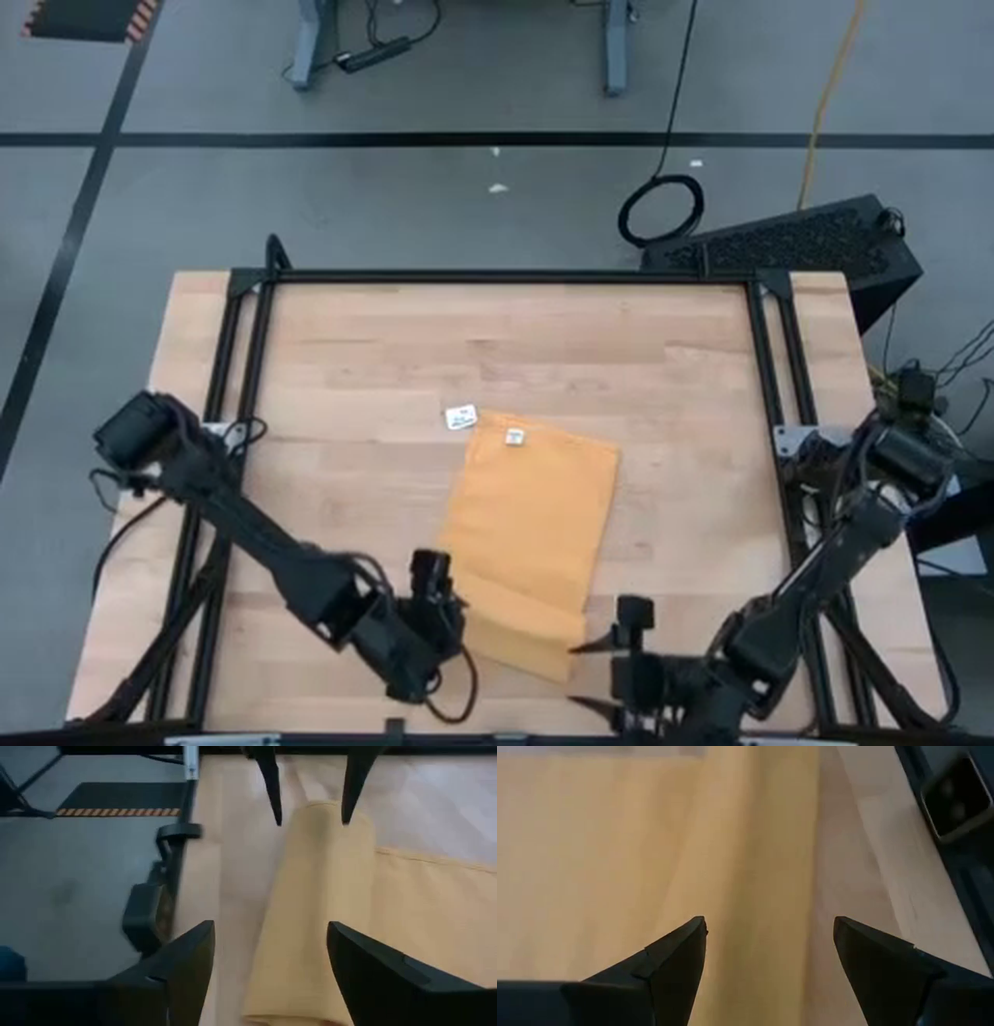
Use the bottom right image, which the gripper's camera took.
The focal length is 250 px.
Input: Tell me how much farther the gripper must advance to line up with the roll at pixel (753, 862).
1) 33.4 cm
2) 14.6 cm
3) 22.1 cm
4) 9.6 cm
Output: 4
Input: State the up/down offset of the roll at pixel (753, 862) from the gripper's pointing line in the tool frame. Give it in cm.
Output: Up: 0.7 cm.
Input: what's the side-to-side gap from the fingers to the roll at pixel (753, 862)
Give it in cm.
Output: Left: 0.6 cm.
